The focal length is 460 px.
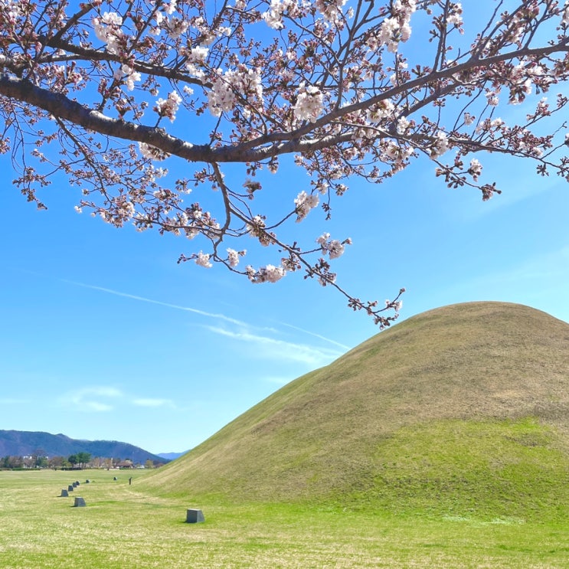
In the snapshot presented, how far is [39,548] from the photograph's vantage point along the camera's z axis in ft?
54.5

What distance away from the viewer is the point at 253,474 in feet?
132

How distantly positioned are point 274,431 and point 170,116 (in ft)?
154

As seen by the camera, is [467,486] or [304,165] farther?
[467,486]

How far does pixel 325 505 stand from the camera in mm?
31094

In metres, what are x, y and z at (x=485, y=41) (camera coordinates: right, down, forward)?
(2.64, -3.18, 5.99)

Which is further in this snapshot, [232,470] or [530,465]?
[232,470]

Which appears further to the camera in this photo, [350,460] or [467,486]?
[350,460]

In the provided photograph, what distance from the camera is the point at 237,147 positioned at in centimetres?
687

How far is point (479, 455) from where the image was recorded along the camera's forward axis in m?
33.9

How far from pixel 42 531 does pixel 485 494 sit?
25.4m

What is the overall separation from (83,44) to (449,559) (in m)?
19.1

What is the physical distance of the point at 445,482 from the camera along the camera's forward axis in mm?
30984

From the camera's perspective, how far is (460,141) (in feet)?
22.5

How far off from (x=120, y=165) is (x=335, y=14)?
6.87 metres

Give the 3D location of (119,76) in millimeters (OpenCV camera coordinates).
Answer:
(-2269, -2846, 6270)

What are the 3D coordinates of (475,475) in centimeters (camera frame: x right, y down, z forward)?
(1311, 1311, 3144)

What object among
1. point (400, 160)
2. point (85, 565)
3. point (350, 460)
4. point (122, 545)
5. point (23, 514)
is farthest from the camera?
point (350, 460)

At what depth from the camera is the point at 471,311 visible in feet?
219

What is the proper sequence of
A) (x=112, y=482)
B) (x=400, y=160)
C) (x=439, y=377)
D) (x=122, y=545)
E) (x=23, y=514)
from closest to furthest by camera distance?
1. (x=400, y=160)
2. (x=122, y=545)
3. (x=23, y=514)
4. (x=439, y=377)
5. (x=112, y=482)

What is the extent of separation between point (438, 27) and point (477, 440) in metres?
36.0

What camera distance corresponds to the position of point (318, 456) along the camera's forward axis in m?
39.4

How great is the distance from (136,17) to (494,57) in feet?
15.8
